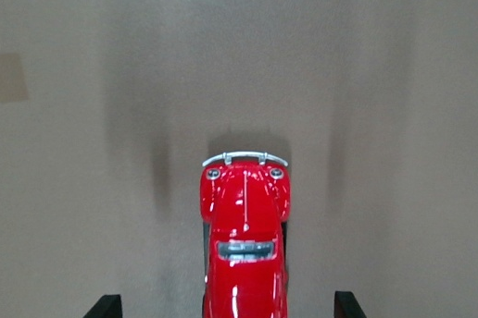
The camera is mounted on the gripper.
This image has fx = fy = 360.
What's the left/right, up/down, in/out move that gets the jaws onto the red beetle toy at (244,257)? Use mm.
right: 6; up: 19; forward: 3

